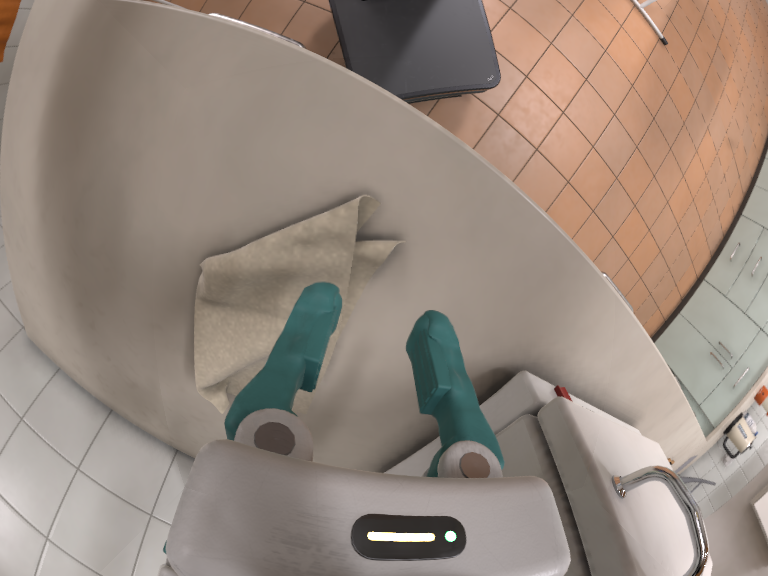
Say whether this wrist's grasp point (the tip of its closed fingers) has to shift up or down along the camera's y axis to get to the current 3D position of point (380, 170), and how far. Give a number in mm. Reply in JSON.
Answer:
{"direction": "up", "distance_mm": 87}

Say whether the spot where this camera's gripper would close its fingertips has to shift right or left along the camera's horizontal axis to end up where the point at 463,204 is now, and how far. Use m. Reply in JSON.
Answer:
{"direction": "right", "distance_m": 0.056}

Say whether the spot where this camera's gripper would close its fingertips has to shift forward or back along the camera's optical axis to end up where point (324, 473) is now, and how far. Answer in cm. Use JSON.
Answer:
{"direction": "back", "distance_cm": 8.1}

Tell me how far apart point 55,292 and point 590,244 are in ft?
5.426

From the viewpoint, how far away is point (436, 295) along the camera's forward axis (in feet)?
0.724

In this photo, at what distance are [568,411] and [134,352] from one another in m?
0.448

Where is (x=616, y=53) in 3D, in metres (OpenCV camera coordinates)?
(0.958, -0.966, 0.659)

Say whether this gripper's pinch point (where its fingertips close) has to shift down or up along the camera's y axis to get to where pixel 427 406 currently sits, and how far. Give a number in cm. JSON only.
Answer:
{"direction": "down", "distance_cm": 2.7}

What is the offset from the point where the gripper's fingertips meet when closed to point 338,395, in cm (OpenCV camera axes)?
(-4.2, 9.4, 15.7)

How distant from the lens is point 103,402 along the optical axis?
33.3 centimetres

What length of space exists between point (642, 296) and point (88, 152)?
6.866 ft

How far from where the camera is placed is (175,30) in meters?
0.111

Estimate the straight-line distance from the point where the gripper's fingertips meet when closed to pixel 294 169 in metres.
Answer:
0.116

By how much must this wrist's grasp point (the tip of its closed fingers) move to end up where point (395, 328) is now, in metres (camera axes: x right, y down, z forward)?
(0.013, 0.019, 0.114)

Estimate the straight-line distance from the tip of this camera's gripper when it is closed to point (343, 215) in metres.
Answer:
0.080

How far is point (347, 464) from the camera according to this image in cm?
36.0

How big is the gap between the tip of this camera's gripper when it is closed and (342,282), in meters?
0.092

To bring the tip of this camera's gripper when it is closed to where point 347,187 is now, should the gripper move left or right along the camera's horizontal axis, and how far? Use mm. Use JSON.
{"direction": "left", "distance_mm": 20}

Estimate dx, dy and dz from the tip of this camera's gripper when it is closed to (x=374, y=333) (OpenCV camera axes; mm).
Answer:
(-4, 24, 116)

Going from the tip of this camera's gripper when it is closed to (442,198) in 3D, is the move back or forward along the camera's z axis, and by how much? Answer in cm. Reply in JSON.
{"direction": "forward", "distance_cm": 6.1}
